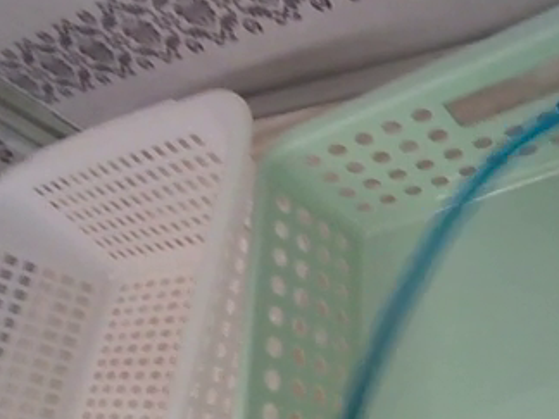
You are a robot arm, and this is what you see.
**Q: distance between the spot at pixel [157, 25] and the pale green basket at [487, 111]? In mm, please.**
~293mm

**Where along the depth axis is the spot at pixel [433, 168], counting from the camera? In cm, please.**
~32.4cm

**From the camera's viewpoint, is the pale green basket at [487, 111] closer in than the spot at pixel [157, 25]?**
Yes

